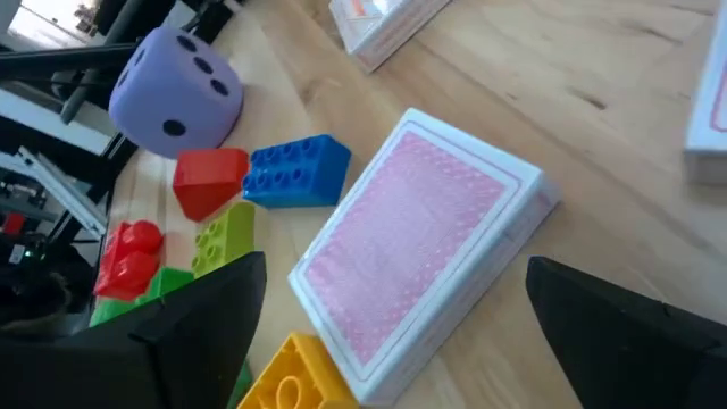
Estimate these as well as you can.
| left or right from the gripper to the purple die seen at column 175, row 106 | left |
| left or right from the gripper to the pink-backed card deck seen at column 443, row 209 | right |
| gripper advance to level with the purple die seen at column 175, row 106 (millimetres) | 195 |
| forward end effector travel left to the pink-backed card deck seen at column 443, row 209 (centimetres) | 1.6 |
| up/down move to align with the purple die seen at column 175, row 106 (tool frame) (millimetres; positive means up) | 28 |
